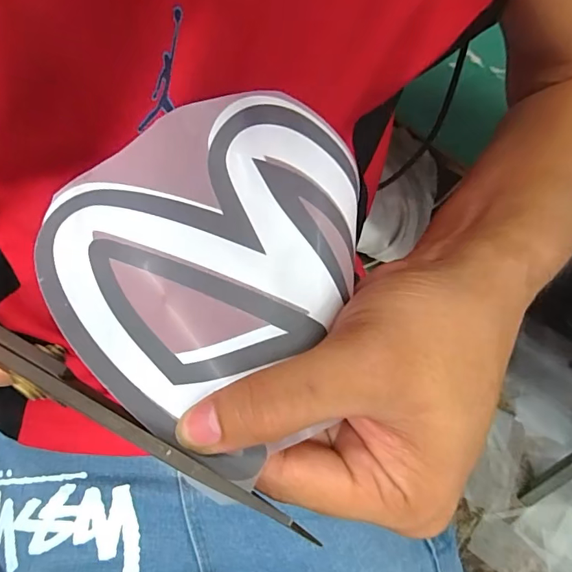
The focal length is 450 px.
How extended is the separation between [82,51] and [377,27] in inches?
5.12

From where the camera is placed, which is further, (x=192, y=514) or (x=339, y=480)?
(x=192, y=514)

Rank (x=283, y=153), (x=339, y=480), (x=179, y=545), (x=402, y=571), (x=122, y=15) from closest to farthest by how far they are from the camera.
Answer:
(x=339, y=480), (x=283, y=153), (x=122, y=15), (x=179, y=545), (x=402, y=571)

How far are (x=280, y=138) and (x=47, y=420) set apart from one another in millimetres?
306

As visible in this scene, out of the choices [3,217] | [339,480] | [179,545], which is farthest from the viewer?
[179,545]

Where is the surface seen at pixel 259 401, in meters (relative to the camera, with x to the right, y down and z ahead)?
(-0.009, 0.033, 0.126)

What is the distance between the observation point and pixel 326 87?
22.4cm

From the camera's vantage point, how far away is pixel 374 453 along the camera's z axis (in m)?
0.142

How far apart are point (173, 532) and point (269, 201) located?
292 mm

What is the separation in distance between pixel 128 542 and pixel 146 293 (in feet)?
0.849

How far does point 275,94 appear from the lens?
17.1 centimetres

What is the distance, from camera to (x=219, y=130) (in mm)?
171

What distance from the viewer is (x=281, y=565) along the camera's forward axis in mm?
349

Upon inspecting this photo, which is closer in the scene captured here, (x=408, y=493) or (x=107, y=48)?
(x=408, y=493)

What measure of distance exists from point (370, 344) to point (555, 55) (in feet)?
0.776

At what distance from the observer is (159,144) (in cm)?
18.8

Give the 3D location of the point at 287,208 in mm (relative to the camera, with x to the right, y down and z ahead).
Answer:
(-2, -26, 160)

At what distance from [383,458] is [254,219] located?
0.089m

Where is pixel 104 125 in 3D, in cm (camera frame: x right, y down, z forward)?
(-9.6, -8.2, 22.9)

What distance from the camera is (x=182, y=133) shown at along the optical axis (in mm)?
185

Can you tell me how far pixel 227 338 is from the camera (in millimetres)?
155

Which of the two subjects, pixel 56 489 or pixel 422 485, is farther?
pixel 56 489

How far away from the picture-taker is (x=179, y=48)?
0.205 meters
